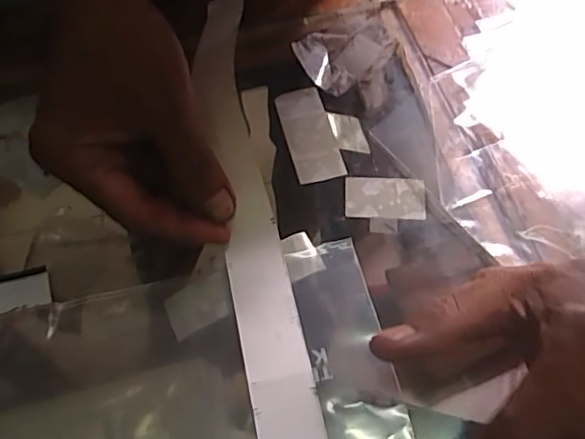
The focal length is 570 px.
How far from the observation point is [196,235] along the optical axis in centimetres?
27.5

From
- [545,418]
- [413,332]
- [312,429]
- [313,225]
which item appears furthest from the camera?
[313,225]

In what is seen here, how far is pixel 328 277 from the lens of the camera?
0.279 m

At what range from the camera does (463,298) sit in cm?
22.5

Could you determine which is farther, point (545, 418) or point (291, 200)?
point (291, 200)

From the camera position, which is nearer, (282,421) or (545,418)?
(545,418)

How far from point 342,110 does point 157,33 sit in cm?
12.4

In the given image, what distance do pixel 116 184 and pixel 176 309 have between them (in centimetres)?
6.6

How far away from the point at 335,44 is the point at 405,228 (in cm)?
13.7

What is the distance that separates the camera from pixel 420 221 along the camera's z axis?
0.296 m

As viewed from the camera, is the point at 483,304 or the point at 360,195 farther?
the point at 360,195

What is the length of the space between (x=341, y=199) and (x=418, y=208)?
40 millimetres

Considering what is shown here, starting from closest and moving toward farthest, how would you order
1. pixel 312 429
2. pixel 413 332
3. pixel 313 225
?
pixel 413 332 < pixel 312 429 < pixel 313 225

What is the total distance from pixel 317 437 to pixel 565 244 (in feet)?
0.505

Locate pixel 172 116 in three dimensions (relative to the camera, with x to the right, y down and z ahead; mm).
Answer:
(-53, -45, 254)

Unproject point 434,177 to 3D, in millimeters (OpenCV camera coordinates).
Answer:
(77, -23, 311)

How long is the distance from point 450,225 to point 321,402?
0.372 ft

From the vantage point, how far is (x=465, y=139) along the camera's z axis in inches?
12.73

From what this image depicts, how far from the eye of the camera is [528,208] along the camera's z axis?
0.294m

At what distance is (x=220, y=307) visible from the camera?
0.274 m

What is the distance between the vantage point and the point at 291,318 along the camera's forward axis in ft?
0.872

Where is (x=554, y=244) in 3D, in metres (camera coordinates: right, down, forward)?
(0.129, 0.012, 0.281)

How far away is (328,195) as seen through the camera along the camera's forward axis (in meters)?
0.309
